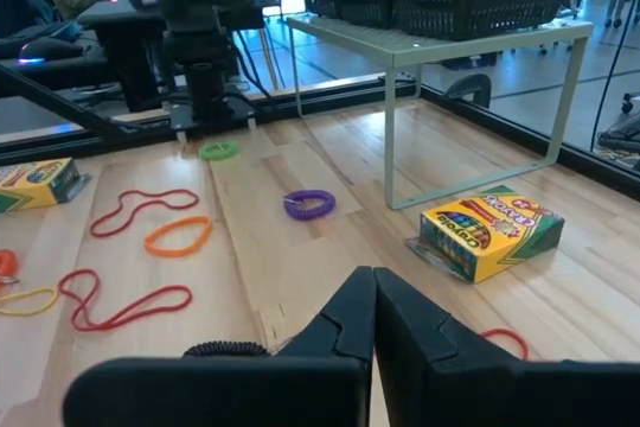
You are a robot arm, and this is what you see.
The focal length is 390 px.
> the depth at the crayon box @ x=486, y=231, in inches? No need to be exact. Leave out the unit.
12
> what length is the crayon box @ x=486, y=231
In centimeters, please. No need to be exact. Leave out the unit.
11
